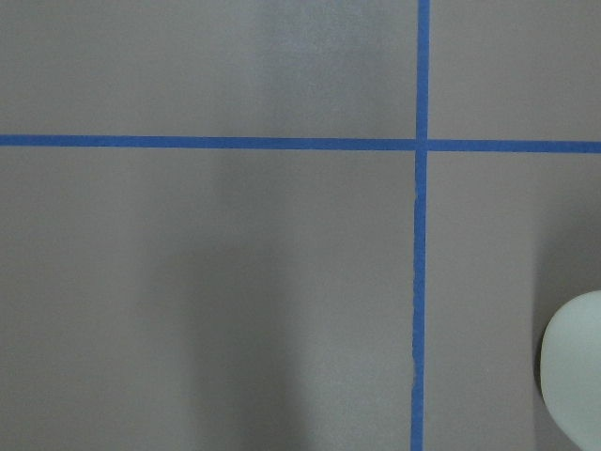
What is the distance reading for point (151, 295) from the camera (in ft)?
1.239

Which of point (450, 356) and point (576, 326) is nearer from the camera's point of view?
point (576, 326)

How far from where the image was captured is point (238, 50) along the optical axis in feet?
1.254

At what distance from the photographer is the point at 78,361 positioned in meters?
0.378

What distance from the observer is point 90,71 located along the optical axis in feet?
1.267

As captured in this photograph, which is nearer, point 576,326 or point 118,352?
point 576,326

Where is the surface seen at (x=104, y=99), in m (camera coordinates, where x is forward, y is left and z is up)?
(0.385, 0.175, 0.111)

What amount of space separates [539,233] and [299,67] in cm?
25.0

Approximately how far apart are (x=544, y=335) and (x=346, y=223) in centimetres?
18.5

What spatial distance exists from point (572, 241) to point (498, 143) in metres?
0.103

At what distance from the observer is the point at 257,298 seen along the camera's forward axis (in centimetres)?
37.4

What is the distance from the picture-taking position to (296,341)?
37.2cm

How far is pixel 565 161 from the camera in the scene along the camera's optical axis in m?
0.369

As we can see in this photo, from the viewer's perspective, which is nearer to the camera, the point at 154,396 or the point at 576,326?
the point at 576,326

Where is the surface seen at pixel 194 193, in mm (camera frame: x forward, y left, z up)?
(379, 93, 27)

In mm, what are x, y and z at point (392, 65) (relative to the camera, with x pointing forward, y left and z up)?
(377, -78, 138)

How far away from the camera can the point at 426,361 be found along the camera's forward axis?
0.368 meters

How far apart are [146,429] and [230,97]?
0.298m

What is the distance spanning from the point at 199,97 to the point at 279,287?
18.0 centimetres

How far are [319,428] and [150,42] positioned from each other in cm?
36.7

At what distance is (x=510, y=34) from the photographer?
37.4 cm
